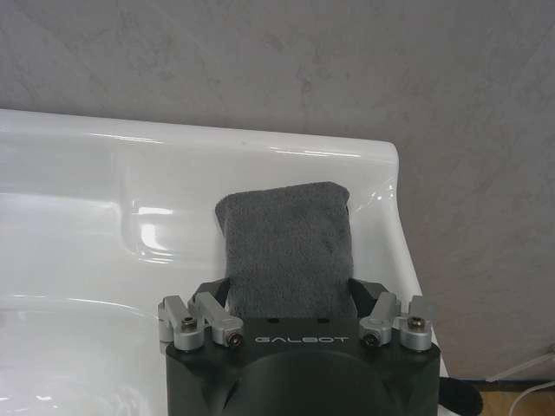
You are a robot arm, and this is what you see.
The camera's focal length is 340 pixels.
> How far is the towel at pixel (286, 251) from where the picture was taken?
22.7 cm.
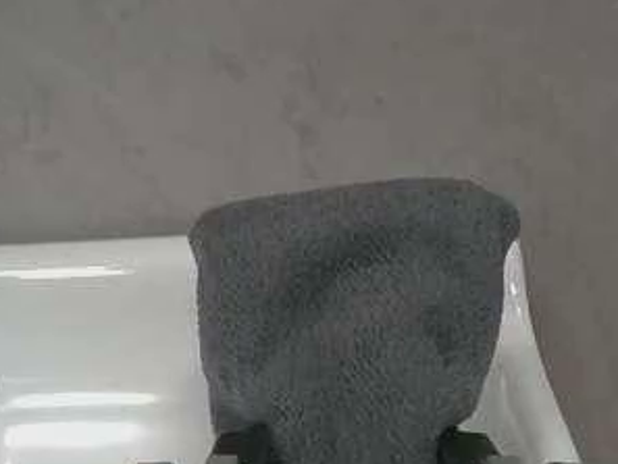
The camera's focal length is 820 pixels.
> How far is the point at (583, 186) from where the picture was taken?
33.7 cm.
